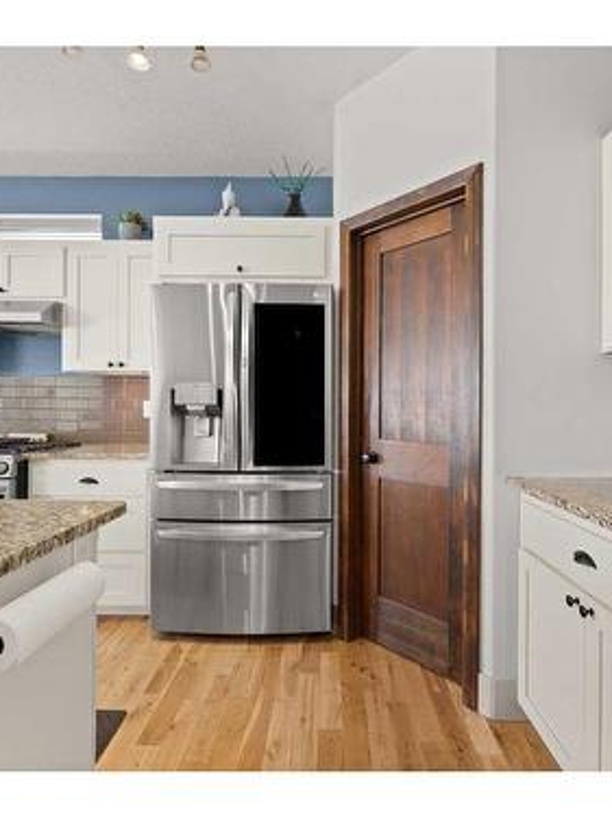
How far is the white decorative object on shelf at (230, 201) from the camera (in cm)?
408.6
